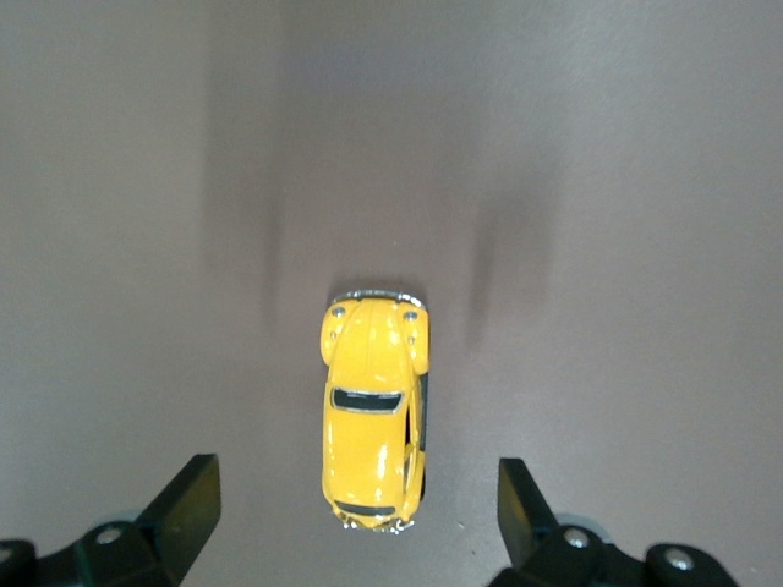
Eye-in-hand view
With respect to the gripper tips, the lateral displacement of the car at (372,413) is 0.002 m to the right.
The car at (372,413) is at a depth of 0.191 m.
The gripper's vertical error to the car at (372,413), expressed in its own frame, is 0.009 m up.
